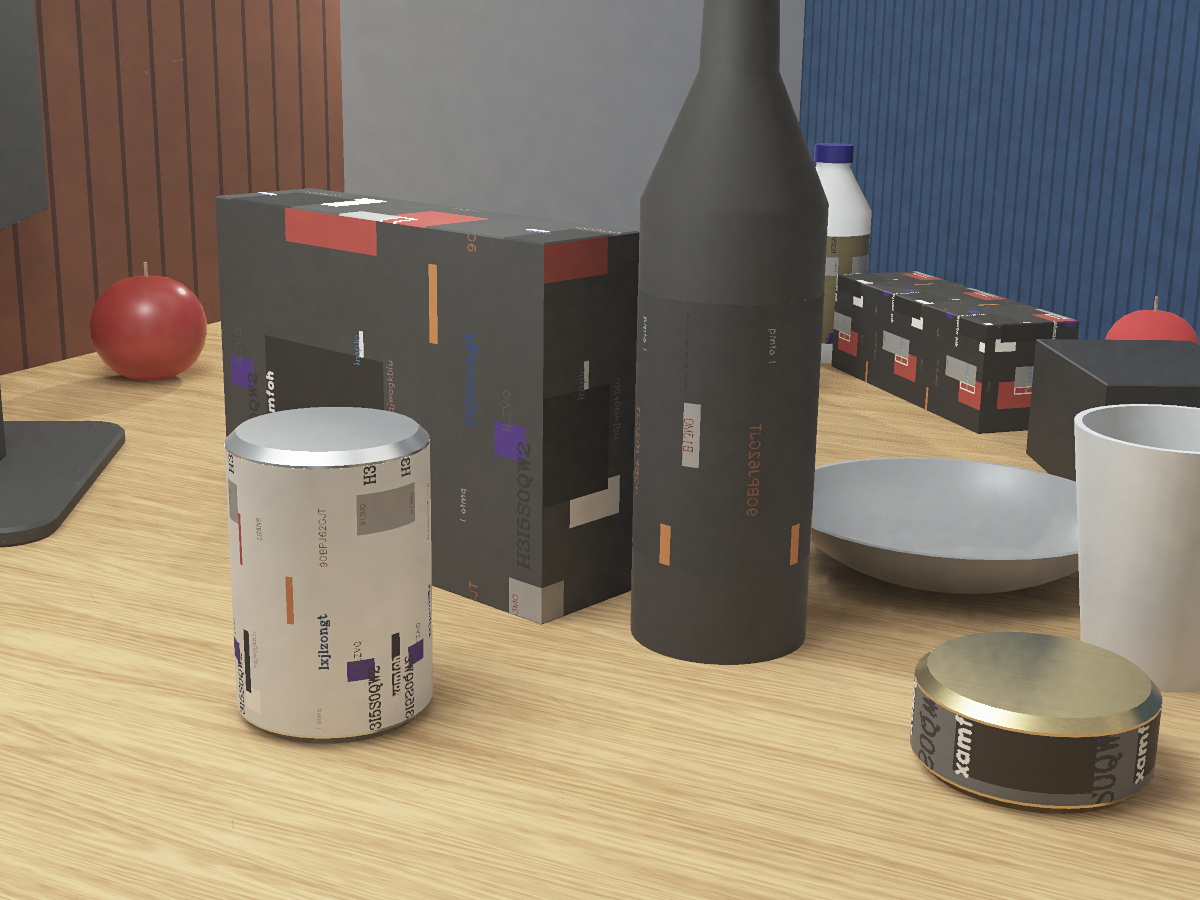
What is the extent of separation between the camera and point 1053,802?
531 millimetres

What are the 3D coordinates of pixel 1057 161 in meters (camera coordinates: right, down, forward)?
(1.107, -0.698, 3.850)

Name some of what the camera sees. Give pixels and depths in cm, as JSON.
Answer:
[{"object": "box", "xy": [460, 363], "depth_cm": 69.8}]

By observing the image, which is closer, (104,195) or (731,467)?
(731,467)

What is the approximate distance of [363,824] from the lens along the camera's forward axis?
0.522 m

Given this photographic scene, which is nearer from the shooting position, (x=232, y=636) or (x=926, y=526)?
(x=232, y=636)

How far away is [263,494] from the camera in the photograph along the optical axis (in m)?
0.554

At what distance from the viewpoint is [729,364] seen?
62.2 centimetres

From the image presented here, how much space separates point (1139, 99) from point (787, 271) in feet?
10.829

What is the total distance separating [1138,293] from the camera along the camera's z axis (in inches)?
145.38

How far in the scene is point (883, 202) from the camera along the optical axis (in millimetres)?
4397

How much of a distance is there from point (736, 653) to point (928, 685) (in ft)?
0.373

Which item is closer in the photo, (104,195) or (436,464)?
(436,464)

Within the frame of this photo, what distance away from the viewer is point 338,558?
0.557 m

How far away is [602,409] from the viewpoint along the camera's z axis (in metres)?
0.698

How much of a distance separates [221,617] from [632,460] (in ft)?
0.638

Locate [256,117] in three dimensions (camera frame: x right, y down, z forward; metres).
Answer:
(-0.296, -0.287, 1.372)

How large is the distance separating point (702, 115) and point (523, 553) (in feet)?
0.670
